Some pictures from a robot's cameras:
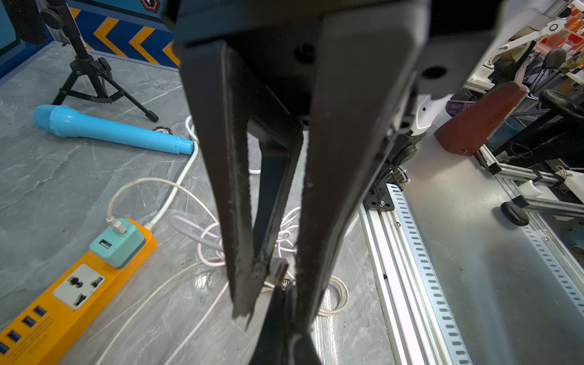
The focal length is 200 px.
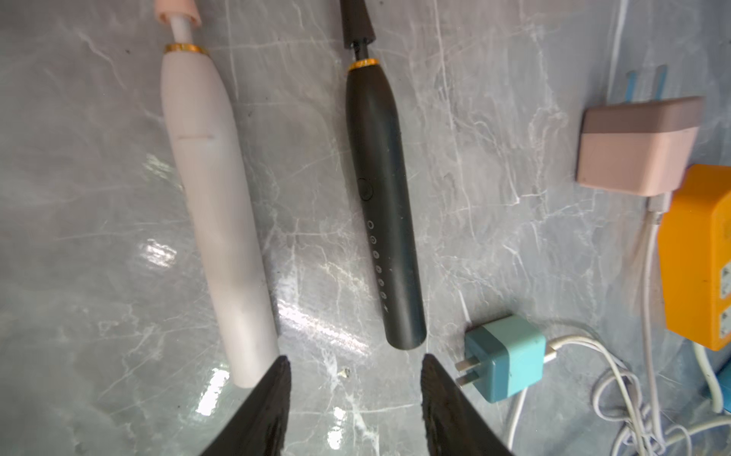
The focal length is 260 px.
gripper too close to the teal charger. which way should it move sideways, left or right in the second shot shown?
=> Left.
